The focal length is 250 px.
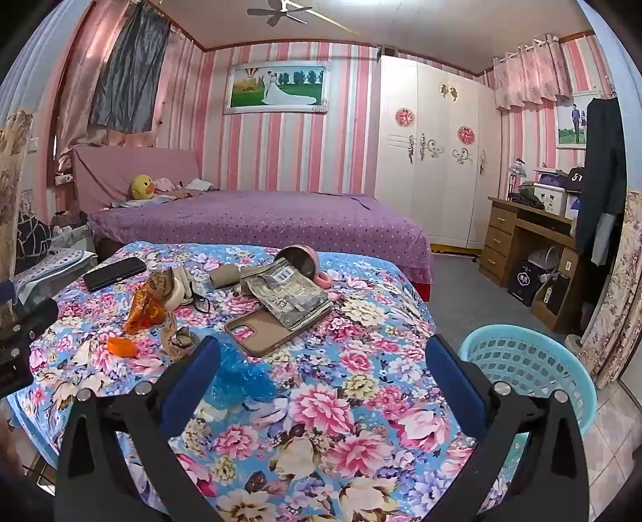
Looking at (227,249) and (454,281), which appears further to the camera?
(454,281)

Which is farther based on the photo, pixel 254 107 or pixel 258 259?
pixel 254 107

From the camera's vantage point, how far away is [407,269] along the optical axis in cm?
113.9

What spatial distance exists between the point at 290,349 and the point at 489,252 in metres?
2.302

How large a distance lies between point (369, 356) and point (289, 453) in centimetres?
14.9

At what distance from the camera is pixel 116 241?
3.599 feet

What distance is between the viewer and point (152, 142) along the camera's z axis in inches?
73.38

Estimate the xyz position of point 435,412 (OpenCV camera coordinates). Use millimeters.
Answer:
(110, 145, 189)

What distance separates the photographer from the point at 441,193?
7.769 ft

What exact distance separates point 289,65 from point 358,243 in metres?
2.796

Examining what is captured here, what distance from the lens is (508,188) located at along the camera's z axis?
1.973 metres

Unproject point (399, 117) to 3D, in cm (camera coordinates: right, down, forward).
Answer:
(79.7, -149.0, 211.6)

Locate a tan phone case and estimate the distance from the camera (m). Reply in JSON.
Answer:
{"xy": [264, 331], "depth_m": 0.310}

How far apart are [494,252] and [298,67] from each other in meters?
3.070

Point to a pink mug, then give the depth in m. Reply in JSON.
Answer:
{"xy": [304, 263], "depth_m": 0.422}

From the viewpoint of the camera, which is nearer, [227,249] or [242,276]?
[242,276]

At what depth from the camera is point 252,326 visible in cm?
31.6

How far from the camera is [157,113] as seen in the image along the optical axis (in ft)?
5.552

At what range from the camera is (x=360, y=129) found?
2712 millimetres
